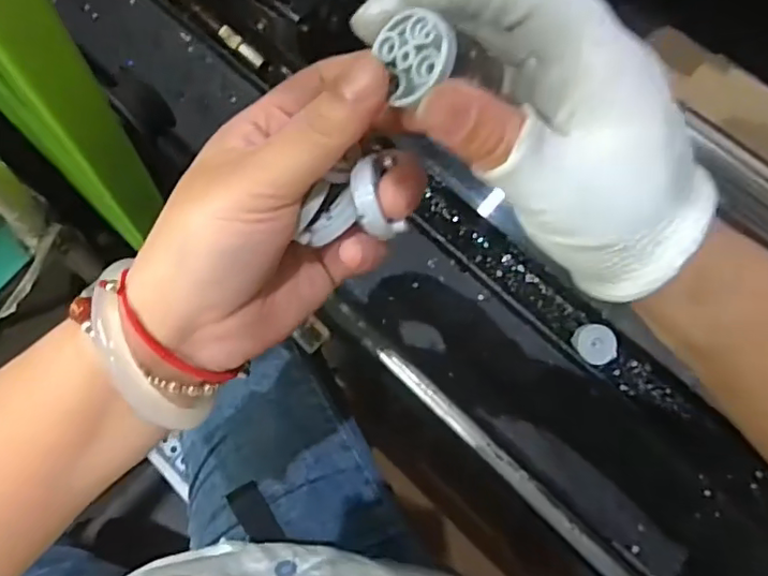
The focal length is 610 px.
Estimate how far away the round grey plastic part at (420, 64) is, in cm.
18.7
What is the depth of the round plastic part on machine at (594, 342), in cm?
47.6
